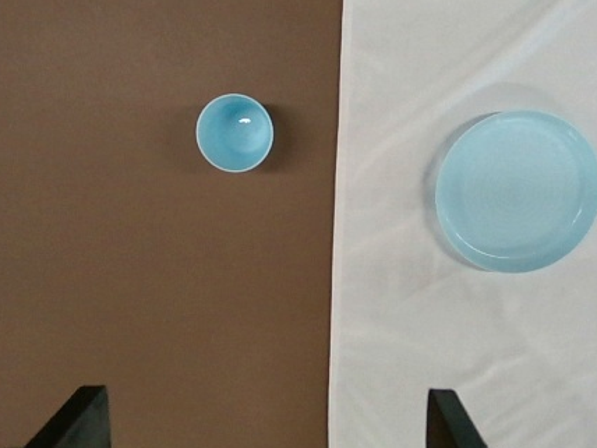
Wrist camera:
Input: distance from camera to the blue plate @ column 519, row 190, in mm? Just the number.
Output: 612
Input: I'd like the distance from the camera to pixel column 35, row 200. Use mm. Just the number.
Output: 636
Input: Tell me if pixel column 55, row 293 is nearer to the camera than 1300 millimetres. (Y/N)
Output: Y
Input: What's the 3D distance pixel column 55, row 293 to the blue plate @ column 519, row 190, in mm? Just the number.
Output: 564
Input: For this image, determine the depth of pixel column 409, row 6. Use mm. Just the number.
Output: 579
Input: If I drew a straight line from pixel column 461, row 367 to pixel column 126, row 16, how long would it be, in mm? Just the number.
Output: 566
